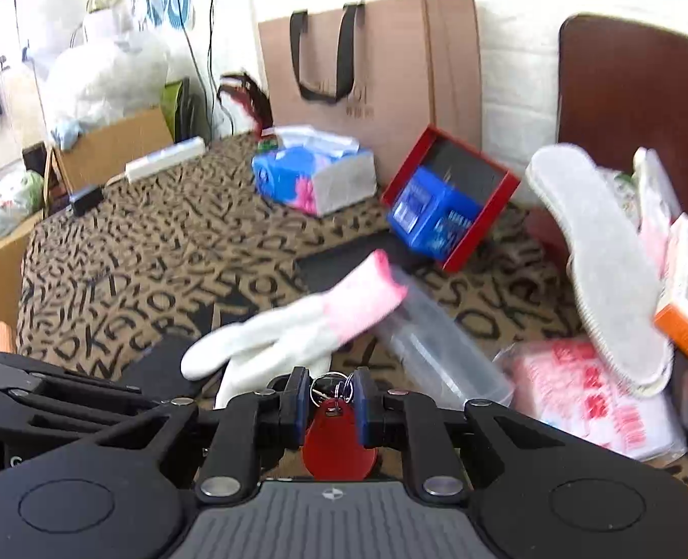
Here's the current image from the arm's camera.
the surface at (62, 548) or the surface at (606, 423) in front = surface at (62, 548)
the surface at (581, 554) z distance from camera (metres) = 0.032
the surface at (366, 132) distance from viewpoint (metres) = 0.456
